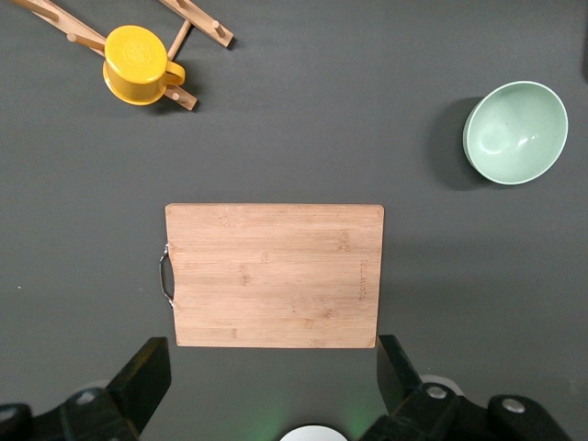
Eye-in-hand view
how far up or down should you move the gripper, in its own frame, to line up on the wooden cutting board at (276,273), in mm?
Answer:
down: 50 mm
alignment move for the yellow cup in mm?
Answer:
left: 176 mm and up: 225 mm
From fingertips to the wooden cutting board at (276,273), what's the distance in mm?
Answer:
400 mm
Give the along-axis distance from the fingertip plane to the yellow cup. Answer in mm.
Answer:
264 mm
